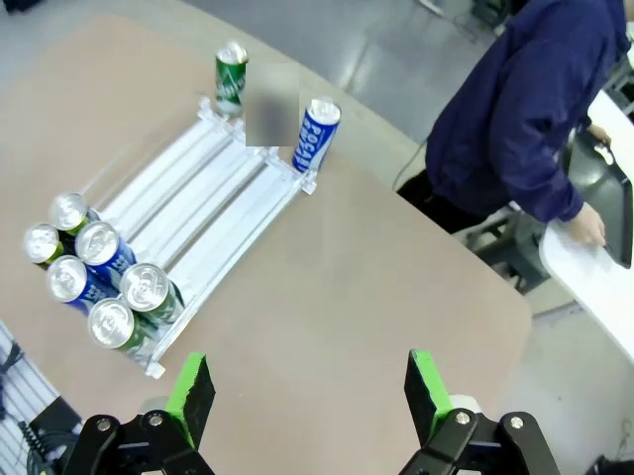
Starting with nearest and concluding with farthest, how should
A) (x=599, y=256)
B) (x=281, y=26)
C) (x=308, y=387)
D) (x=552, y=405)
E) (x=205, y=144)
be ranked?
(x=308, y=387) → (x=205, y=144) → (x=599, y=256) → (x=552, y=405) → (x=281, y=26)

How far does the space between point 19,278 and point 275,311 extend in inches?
16.41

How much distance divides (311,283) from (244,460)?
0.889 ft

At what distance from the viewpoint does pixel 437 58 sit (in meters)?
2.22

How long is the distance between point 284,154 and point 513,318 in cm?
50.1

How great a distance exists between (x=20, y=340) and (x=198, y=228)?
0.34 meters

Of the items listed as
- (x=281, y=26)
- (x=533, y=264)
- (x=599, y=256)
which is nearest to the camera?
(x=599, y=256)

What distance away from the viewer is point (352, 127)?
1798 mm

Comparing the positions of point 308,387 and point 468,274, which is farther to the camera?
point 468,274

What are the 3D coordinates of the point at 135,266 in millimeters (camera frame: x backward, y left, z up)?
(-338, 188, -20)

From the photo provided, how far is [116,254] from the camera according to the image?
13.54 inches

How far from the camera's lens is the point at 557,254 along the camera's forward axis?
671mm

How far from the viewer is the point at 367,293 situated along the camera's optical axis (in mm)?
536

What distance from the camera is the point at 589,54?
381mm

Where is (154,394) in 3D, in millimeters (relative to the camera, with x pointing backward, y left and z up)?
(-421, 220, -198)

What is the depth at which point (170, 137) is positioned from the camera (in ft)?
1.82

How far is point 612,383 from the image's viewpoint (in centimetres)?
163.5

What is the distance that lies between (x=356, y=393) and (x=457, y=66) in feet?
8.27

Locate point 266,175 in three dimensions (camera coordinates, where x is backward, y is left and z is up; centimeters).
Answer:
(-56.2, 8.1, 11.4)

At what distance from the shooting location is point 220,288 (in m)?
0.49

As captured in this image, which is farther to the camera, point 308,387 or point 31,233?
point 308,387

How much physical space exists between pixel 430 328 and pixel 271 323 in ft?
0.81

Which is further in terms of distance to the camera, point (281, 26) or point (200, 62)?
point (281, 26)
